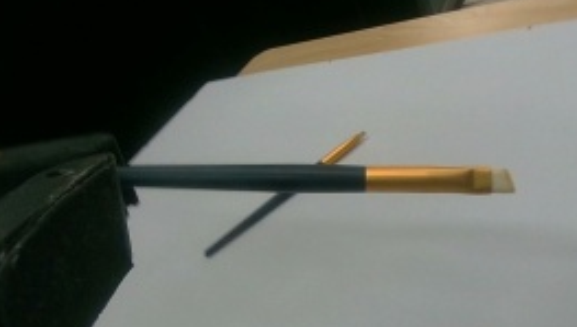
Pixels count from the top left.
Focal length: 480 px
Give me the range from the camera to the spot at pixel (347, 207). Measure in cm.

31.4 centimeters.

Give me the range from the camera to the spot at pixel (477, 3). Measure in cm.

200.8 centimeters.

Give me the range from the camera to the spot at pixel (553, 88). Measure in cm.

30.3 centimeters.

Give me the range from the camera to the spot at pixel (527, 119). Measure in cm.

29.3 centimeters.

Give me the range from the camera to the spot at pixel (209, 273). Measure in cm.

33.5 centimeters.

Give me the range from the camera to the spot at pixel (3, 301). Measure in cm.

6.1 centimeters.

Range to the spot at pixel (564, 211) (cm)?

22.9 centimeters.

